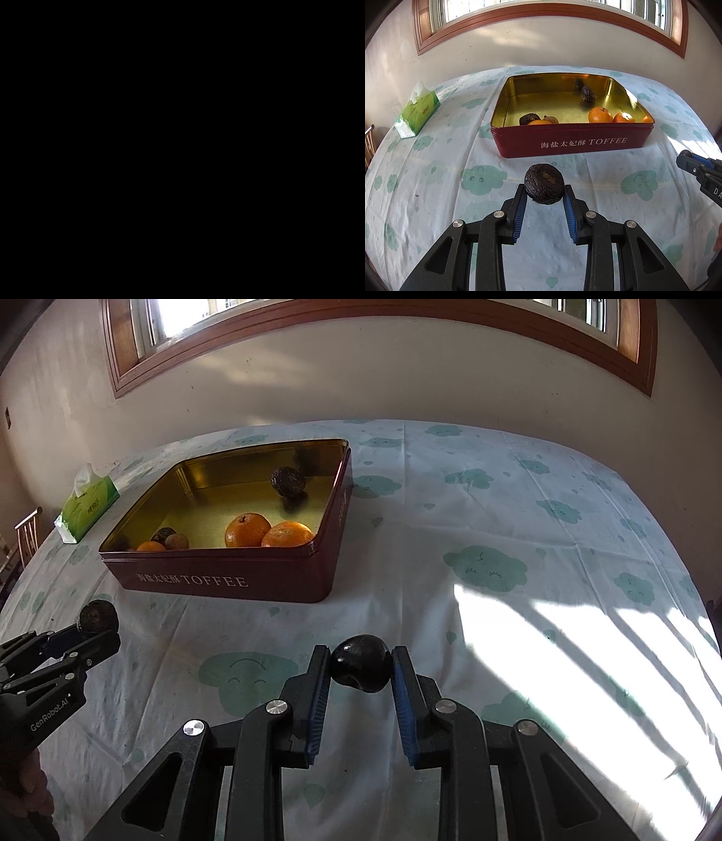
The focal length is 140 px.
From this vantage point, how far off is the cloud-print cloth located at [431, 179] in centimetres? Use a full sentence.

The range from the camera to the cloud-print cloth located at [431, 179] is 15.7 centimeters.

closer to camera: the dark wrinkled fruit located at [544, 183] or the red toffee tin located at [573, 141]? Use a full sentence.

Between the dark wrinkled fruit located at [544, 183] and the red toffee tin located at [573, 141], the lens is nearest to the dark wrinkled fruit.

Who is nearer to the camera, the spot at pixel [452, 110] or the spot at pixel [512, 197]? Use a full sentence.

Comparing the spot at pixel [452, 110] and the spot at pixel [512, 197], the smaller distance from the camera belongs to the spot at pixel [512, 197].

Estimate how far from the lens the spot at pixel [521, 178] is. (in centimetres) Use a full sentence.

Along the camera's viewing axis, the spot at pixel [521, 178] is 16.2 centimeters out.

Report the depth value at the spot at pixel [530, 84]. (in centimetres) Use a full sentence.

The estimated depth of the spot at pixel [530, 84] from the camera is 28.2 centimeters.

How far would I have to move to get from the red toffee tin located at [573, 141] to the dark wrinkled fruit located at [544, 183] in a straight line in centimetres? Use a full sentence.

In the real scene, the red toffee tin located at [573, 141] and the dark wrinkled fruit located at [544, 183] are separated by 7.9 centimeters, point to point.

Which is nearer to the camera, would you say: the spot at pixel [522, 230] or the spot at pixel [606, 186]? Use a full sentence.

From the camera's viewpoint, the closer of the spot at pixel [522, 230] and the spot at pixel [606, 186] is the spot at pixel [522, 230].

